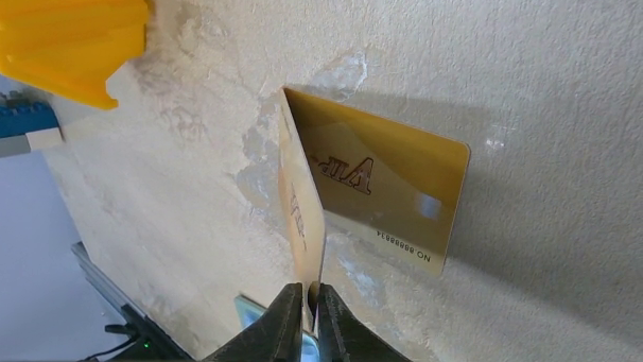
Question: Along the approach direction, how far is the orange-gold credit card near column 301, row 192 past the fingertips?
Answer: Around 2.9 cm to go.

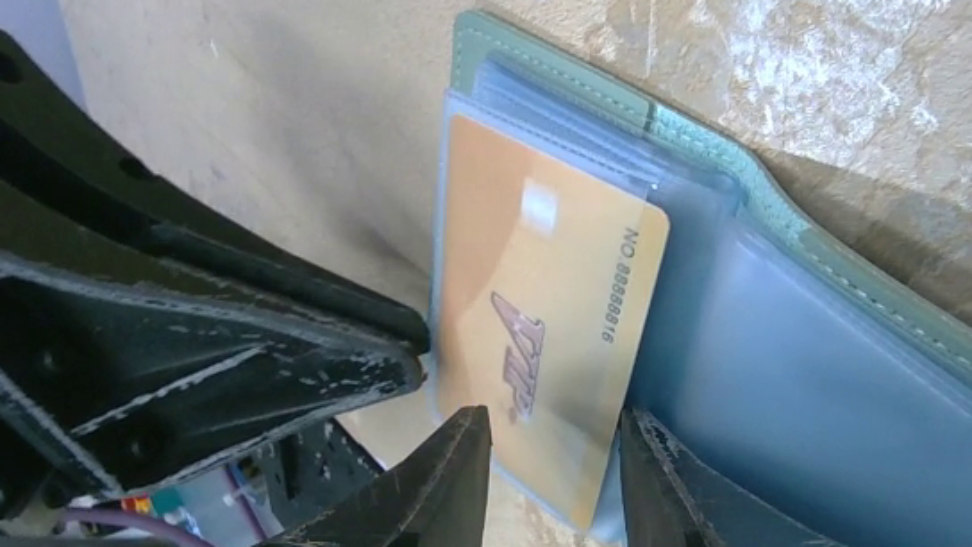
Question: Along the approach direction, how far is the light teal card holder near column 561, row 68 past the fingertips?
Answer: Around 5.1 cm to go.

